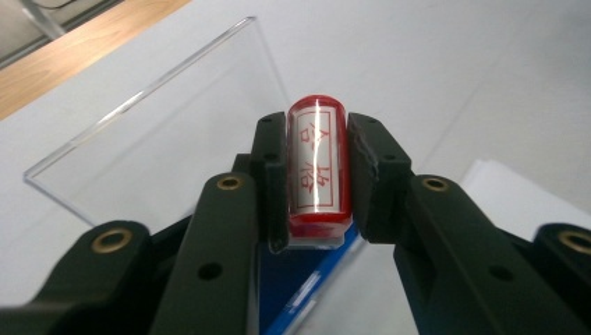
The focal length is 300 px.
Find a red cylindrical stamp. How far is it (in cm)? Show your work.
Pixel: (317, 126)
Endpoints: (317, 95), (320, 237)
Apparent size = sqrt((320 - 317)^2 + (237 - 95)^2) = 142 px
Physical size ≈ 5.0 cm
Depth = focal length * physical size / apparent size = 300 * 5.0 / 142 = 10.6 cm
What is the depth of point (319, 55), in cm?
28.8
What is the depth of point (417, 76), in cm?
27.0
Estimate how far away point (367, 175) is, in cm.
8.8
